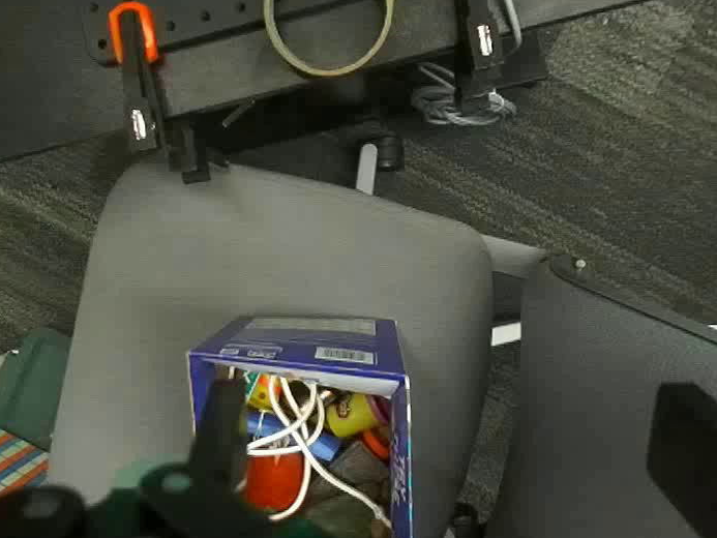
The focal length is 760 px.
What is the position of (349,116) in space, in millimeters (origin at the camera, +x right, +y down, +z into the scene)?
(-16, -244, 1227)

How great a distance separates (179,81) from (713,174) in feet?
3.267

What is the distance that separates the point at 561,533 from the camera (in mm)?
560

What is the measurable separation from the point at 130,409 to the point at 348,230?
1.005 feet

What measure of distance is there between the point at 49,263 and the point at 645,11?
1084 mm

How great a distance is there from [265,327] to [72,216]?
0.757 m

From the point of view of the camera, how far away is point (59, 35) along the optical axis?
54.5 centimetres

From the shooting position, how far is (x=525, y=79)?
120.8cm

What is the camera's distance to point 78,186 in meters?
1.323

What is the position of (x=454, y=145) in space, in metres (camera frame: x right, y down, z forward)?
(0.158, -0.205, 1.285)

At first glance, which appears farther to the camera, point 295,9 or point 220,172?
point 220,172

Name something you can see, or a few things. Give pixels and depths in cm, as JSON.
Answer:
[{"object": "black bench", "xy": [4, 79], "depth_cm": 55.3}, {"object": "box", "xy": [404, 483], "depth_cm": 58.8}, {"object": "tape roll", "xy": [271, 12], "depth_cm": 51.4}]

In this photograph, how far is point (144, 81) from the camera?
519 millimetres

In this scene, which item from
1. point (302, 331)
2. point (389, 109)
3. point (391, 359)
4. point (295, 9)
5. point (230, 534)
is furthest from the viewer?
point (389, 109)

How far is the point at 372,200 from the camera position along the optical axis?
30.55 inches

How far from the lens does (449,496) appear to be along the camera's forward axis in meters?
0.798

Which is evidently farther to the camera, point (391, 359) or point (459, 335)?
point (459, 335)

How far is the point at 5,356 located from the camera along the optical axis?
48.80 inches
